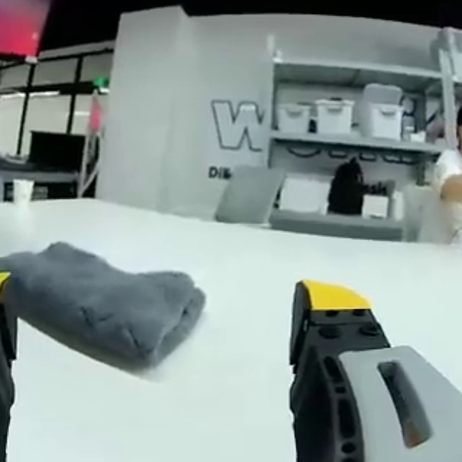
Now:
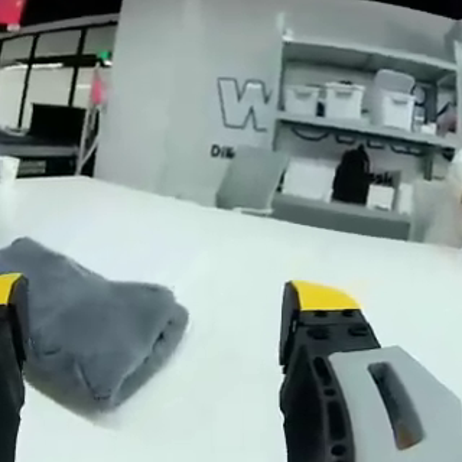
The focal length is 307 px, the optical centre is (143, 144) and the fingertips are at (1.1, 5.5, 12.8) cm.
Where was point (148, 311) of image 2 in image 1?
[174, 290]
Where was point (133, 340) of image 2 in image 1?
[165, 311]
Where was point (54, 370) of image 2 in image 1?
[105, 334]
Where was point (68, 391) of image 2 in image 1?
[115, 352]
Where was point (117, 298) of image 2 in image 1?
[148, 281]
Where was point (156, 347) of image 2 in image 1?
[182, 319]
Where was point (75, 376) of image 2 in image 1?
[124, 336]
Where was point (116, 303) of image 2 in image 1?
[147, 285]
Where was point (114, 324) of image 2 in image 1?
[149, 299]
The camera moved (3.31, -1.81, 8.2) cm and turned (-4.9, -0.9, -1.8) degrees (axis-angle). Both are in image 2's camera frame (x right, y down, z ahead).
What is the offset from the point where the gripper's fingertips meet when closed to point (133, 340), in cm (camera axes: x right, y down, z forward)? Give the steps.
Match in image 1: (165, 311)
Lens distortion: too large to triangulate
Depth ≈ 24.1 cm
Right of the camera ≈ -0.9 cm
Down from the camera ≈ 18.1 cm
Offset = (right, down, depth) - fingertips = (-0.9, 18.1, 24.1) - (1.1, 5.5, 12.8) = (-2.0, 12.6, 11.3) cm
Between the fingers? no
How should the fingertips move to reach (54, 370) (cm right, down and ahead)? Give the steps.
Match in image 1: (105, 334)
Lens distortion: too large to triangulate
Depth ≈ 19.4 cm
Right of the camera ≈ -7.4 cm
Down from the camera ≈ 18.7 cm
Offset = (right, down, depth) - fingertips = (-7.4, 18.7, 19.4) - (1.1, 5.5, 12.8) = (-8.5, 13.2, 6.6) cm
Between the fingers? no
